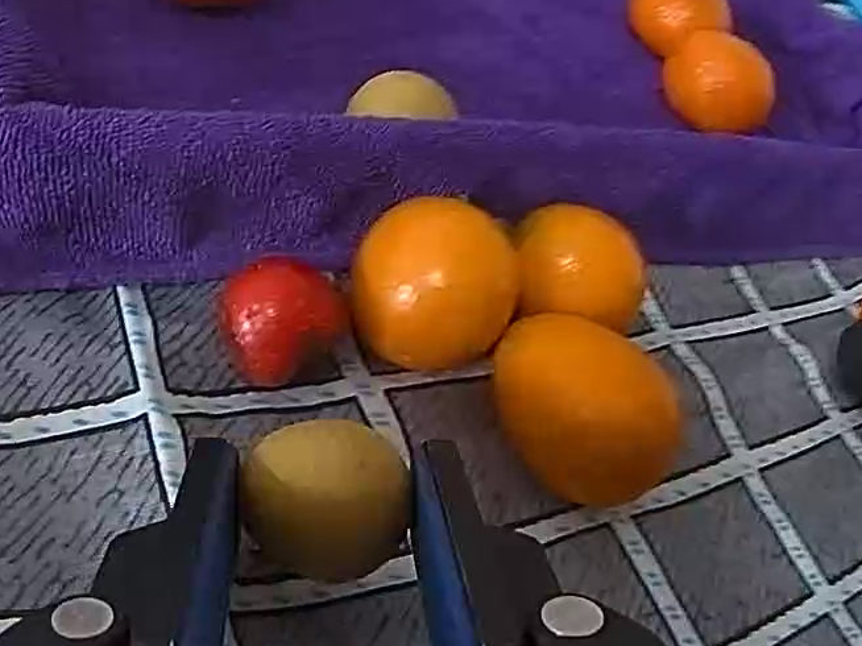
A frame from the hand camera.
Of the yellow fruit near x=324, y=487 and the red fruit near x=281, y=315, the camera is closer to the yellow fruit.
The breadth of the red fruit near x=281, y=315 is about 22 millimetres.
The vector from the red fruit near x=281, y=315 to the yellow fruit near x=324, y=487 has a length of 40 millimetres.
